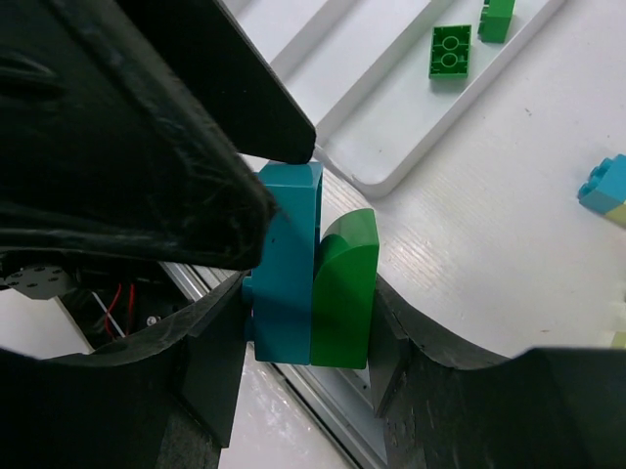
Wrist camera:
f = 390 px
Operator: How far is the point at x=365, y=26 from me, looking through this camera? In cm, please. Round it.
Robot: 37 cm
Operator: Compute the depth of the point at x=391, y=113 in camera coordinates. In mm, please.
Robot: 345 mm
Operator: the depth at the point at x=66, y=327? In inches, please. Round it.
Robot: 15 in
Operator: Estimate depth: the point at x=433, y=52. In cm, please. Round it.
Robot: 33 cm
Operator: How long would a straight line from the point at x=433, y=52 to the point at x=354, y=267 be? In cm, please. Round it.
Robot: 28 cm
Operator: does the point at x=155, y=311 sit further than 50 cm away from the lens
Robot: No
